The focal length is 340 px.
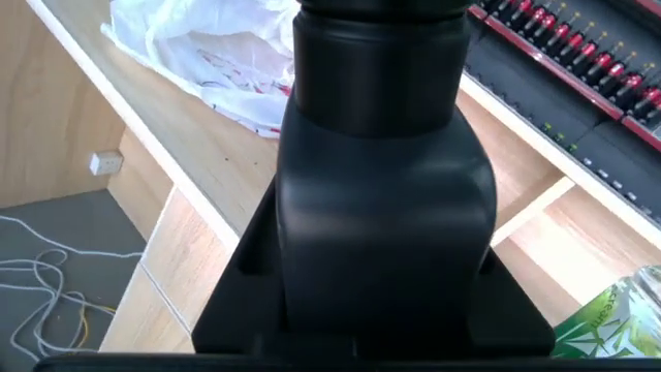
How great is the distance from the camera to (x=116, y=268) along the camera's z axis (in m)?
1.164

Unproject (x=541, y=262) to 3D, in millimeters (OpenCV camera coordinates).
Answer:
(381, 136, 626)

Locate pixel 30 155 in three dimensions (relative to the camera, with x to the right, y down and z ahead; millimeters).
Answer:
(-907, -98, 1029)

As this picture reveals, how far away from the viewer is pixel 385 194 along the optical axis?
56 mm

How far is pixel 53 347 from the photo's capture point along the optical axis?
0.933 m

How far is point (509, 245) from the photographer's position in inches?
25.59

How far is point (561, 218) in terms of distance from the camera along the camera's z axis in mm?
597

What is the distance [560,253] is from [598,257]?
5.3cm

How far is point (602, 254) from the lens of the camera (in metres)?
0.575

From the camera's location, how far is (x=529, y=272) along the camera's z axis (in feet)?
2.082

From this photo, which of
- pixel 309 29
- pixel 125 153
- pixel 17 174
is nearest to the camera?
pixel 309 29

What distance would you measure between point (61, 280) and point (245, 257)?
1299 millimetres

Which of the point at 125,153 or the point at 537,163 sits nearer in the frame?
the point at 537,163

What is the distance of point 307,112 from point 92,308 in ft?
4.200

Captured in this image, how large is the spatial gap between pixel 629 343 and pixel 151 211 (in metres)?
1.295

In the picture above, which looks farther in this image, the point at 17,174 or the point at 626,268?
the point at 17,174

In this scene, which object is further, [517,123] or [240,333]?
[517,123]

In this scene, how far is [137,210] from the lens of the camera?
1.262 metres

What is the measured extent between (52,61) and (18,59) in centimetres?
6.7

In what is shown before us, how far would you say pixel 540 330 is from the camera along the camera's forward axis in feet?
0.222

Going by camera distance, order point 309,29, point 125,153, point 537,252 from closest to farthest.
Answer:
point 309,29
point 537,252
point 125,153

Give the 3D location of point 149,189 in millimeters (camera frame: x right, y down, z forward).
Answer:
(-638, 6, 1198)

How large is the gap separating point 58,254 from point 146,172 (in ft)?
1.214
